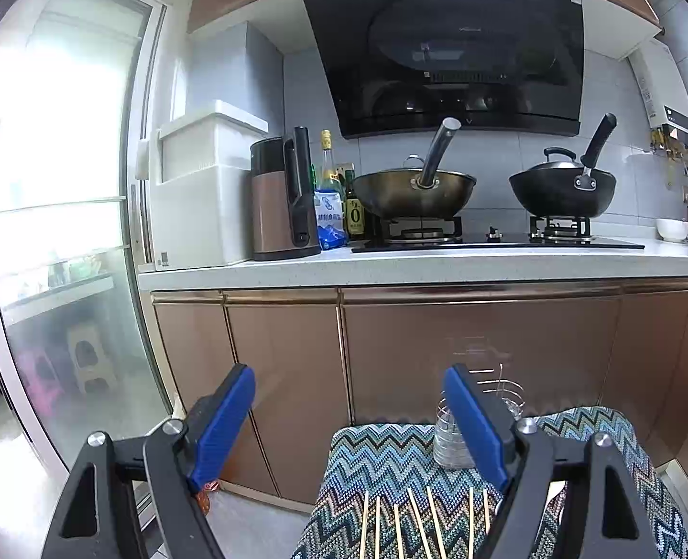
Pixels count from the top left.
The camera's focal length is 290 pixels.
<question>Distance of pixel (x=292, y=378) from camera < 400 mm? (yes/no)</question>
<answer>No.</answer>
<question>Please tell me the depth of pixel (x=584, y=169) as seen from the camera. I need it in mm. A rough figure will do.</question>
<answer>449 mm.</answer>
<question>Depth-wise, which is further back, pixel (x=511, y=107) or pixel (x=157, y=134)?</question>
<answer>Pixel (x=511, y=107).</answer>
<question>What's the camera's distance to pixel (x=266, y=101) in mm? A rough figure will do.</question>
<answer>897 mm.</answer>
